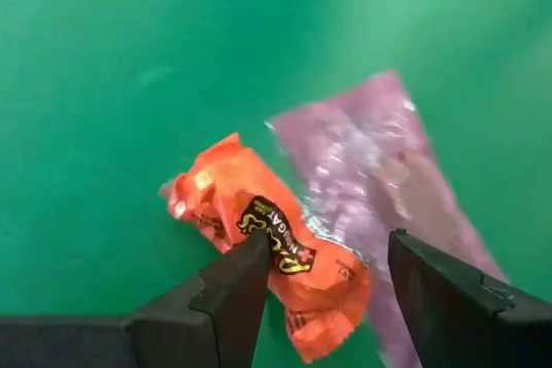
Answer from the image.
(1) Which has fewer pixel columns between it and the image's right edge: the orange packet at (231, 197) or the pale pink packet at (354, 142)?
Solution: the pale pink packet
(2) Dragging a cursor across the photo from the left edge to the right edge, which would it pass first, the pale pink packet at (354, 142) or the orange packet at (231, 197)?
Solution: the orange packet
